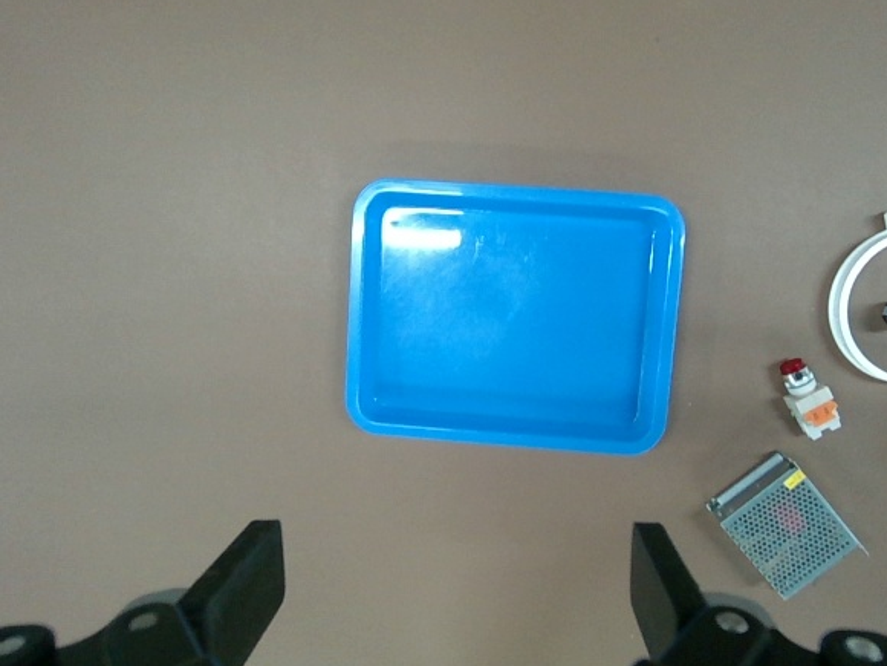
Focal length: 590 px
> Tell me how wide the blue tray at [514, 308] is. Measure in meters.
0.330
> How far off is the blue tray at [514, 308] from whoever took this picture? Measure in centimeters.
62.8
